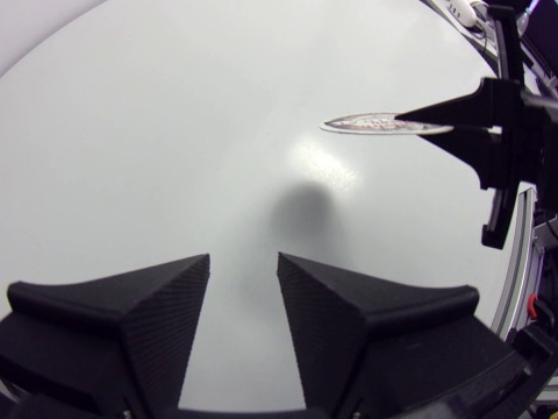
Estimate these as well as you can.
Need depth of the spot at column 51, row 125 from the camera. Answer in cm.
It's roughly 22.3 centimeters from the lens.
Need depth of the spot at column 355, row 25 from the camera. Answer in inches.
The camera is 15.5 inches from the spot at column 355, row 25.
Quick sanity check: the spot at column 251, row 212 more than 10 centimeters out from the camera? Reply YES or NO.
YES
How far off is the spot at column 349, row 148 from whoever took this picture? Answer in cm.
Depth: 29.1 centimeters.
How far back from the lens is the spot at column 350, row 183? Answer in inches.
I'd say 10.9 inches.
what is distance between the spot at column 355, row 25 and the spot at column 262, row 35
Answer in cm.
Best guess: 20.2 centimeters.
